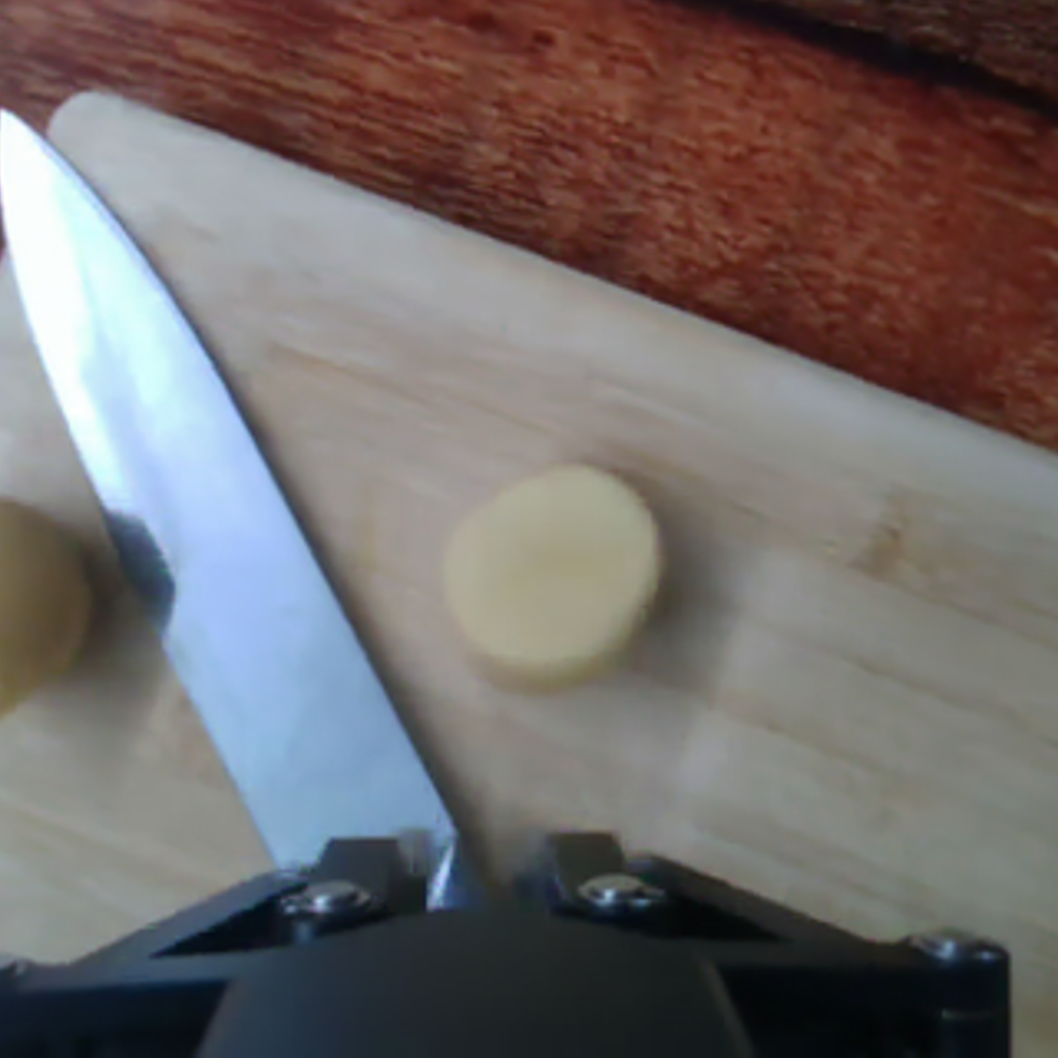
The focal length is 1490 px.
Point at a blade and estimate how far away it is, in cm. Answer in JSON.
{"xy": [262, 643], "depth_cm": 33.1}
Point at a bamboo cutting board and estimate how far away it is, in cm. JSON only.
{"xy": [1010, 709], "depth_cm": 32.7}
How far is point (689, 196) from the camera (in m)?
0.339
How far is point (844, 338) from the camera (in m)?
0.339
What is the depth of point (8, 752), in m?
0.338
